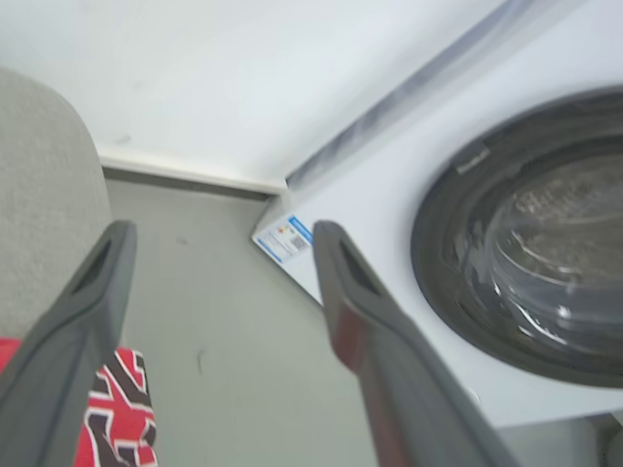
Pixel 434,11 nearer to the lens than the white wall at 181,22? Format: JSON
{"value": false}
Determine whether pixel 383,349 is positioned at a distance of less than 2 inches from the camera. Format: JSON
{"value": false}
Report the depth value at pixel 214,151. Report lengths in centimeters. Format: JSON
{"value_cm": 72.1}
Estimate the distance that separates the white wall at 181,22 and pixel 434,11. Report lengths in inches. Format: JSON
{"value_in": 13.1}
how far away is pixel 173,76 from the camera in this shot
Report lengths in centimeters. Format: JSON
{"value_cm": 55.5}
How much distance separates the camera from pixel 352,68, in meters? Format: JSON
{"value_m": 0.651}
